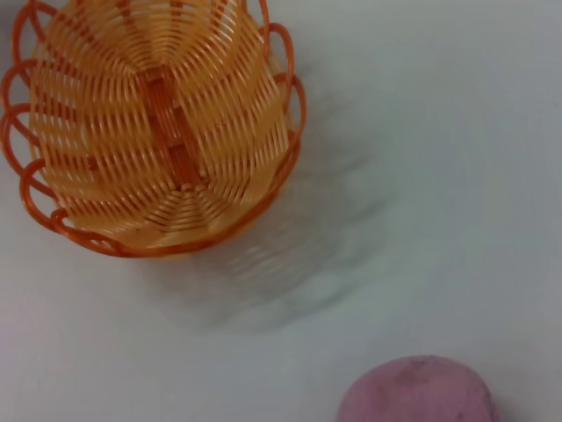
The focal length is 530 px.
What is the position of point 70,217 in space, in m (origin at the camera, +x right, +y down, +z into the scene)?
(-0.085, 0.002, 0.211)

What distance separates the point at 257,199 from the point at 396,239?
0.067 metres

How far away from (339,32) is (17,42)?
162 millimetres

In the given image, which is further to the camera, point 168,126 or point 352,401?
point 168,126

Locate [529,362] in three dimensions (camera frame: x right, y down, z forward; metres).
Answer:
(0.093, 0.058, 0.206)

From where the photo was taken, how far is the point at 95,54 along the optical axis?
0.276 meters

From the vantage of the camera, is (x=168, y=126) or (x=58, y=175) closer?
(x=58, y=175)

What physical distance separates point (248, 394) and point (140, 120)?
14.2 centimetres

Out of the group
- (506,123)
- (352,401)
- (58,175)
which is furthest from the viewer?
(506,123)

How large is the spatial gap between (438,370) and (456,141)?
121 mm

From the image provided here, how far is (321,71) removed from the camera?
0.283 metres

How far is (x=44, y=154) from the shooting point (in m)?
0.227

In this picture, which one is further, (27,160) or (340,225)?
(27,160)

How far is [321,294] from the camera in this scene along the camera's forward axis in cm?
22.6

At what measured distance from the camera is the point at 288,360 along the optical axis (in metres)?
0.214

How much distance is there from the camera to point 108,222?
222mm

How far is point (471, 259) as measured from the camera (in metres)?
0.227

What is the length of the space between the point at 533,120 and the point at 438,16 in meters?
0.081

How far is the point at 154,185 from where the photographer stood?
246 mm

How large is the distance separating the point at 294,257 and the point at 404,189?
6.0 centimetres

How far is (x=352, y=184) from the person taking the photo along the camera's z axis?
9.81 inches

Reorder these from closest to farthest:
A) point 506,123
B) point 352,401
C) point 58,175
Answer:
point 352,401 < point 58,175 < point 506,123

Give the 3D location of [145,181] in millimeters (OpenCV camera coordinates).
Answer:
(-66, -14, 248)
